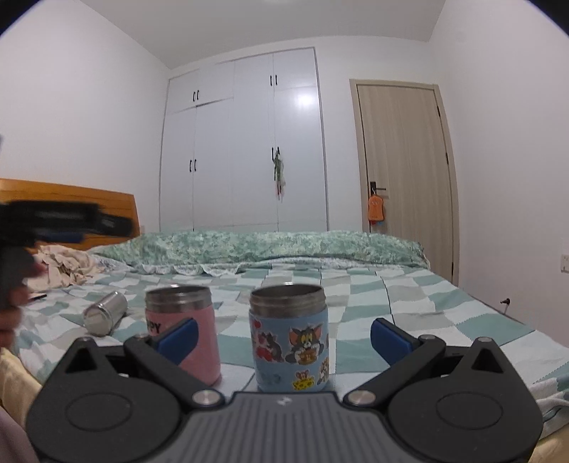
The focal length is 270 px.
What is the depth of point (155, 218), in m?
2.594
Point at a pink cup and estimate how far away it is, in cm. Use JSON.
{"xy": [170, 304], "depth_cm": 25.4}
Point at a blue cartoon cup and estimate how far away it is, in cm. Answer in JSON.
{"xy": [287, 315], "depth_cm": 23.8}
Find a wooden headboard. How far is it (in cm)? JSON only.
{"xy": [113, 203], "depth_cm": 189.6}
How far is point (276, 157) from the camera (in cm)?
232.4
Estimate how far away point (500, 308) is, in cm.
143.1
